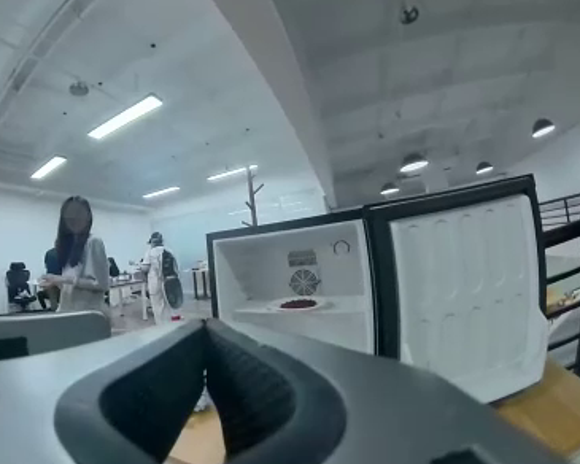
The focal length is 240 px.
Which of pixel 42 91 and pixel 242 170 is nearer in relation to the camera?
pixel 42 91

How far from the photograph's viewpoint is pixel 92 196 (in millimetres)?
4246

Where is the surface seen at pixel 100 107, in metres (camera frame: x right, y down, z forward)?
(-2.720, -1.890, 2.523)

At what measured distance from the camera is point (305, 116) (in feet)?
6.25

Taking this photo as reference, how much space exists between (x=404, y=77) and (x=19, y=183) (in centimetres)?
743.1

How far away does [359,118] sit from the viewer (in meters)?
4.47

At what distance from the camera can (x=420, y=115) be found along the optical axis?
14.636 ft

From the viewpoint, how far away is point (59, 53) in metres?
1.38

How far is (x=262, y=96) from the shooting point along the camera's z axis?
356.3cm

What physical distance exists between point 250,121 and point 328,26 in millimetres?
2276

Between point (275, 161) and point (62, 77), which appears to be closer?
point (62, 77)

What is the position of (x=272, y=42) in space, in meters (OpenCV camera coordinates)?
(-0.025, -0.945, 1.013)

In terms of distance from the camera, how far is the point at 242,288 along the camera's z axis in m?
0.72

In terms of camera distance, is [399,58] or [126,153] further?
[126,153]

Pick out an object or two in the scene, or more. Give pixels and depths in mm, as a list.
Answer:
- plate (297, 302): 633 mm

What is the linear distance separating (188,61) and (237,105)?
130.6 centimetres

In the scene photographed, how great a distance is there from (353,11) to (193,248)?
5240mm

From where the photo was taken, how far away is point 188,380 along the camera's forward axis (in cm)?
8.8
